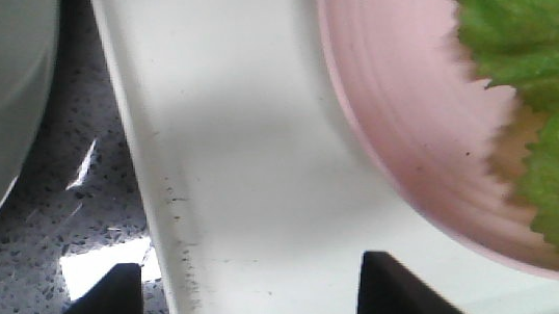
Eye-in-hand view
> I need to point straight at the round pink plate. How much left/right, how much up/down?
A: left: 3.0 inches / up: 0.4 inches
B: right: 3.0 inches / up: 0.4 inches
B
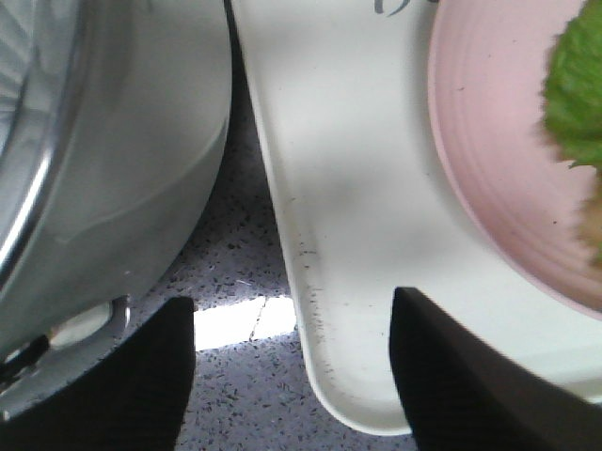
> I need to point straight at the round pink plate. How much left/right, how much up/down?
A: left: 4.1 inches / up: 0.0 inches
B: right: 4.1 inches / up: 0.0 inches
B
